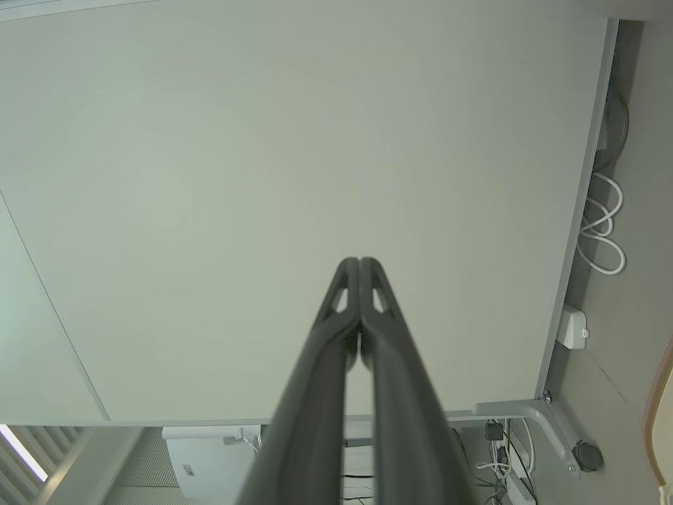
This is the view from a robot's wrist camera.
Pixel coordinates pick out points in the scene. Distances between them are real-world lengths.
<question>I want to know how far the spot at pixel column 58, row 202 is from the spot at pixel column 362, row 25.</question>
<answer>66.6 cm</answer>
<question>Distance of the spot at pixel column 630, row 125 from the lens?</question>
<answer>57.2 cm</answer>
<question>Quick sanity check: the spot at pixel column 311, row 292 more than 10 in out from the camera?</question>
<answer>Yes</answer>
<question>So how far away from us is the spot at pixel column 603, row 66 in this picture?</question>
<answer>53.1 cm</answer>
